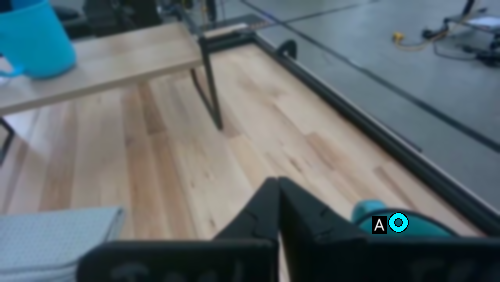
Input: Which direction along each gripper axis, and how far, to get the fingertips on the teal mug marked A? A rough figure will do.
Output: 13 cm right, 10 cm down, 10 cm forward
